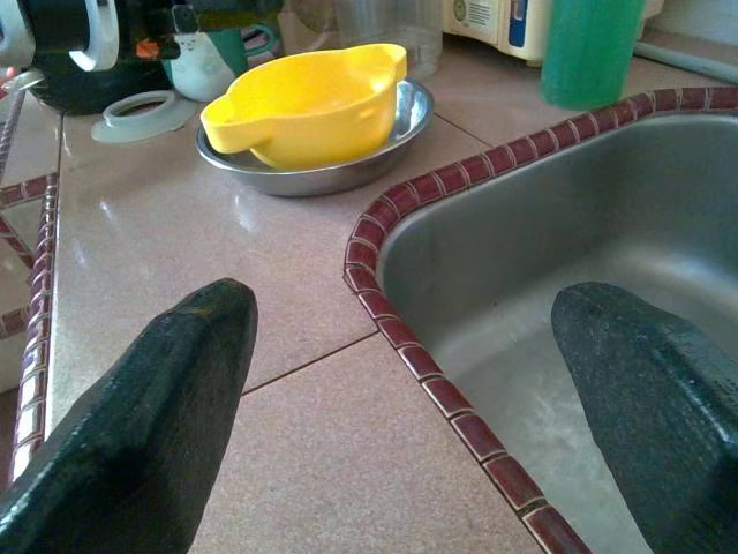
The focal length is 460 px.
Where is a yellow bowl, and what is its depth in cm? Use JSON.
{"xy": [314, 129], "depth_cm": 26.8}
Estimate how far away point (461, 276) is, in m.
0.34
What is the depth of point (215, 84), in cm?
43.2
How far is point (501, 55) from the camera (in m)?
0.44
